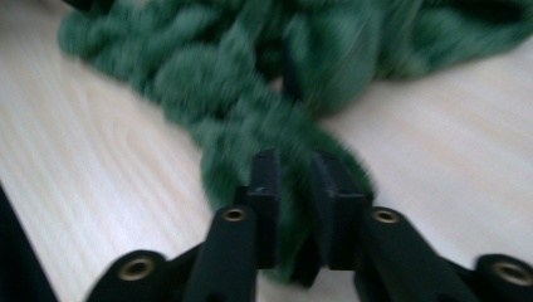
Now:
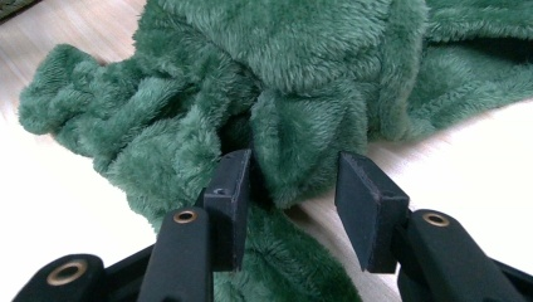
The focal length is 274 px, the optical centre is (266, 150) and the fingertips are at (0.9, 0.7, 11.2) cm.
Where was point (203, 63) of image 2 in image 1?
out of view
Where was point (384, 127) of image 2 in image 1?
[390, 52]
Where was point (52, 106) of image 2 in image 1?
[92, 32]
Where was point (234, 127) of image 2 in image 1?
[267, 53]
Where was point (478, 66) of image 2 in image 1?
[466, 23]
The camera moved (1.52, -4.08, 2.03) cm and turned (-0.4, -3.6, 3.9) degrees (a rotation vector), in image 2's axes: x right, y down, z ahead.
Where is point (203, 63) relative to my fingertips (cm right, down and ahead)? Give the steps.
In image 1: out of view, so can't triangulate
Depth ≈ 12.2 cm
Right of the camera = (x - centre x) × depth / focal length = (203 - 266) × 12.2 / 274 = -2.8 cm
Down from the camera = (y - centre y) × depth / focal length = (63 - 150) × 12.2 / 274 = -3.9 cm
Offset = (right, down, depth) - fingertips = (-2.8, -3.9, 12.2) - (0.9, 0.7, 11.2) = (-3.7, -4.6, 1.0) cm
Between the fingers? no
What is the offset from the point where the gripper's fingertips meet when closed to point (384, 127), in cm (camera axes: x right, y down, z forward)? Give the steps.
In image 1: (390, 52)
Lens distortion: small
Corrected for the turn = (390, 52) rotated by (0.4, 3.6, -3.9) degrees = (404, 38)
Parallax in y = 38 - 127 = -89 px
Pixels from centre = 38 - 150 = -112 px
Depth = (focal length × move down - pixels from centre × move ahead) / parallax = (274 × (-4.08) - (-112) × 2.03) / (-89) = (-1117.92 - (-227.36)) / (-89) = -890.56 / (-89) = 10.0 cm
Right of the camera = (x - centre x) × depth / focal length = (384 - 266) × 10.0 / 274 = 4.3 cm
Down from the camera = (y - centre y) × depth / focal length = (127 - 150) × 10.0 / 274 = -0.8 cm
Offset = (right, down, depth) - fingertips = (4.3, -0.8, 10.0) - (0.9, 0.7, 11.2) = (3.4, -1.5, -1.2) cm
Between the fingers? no
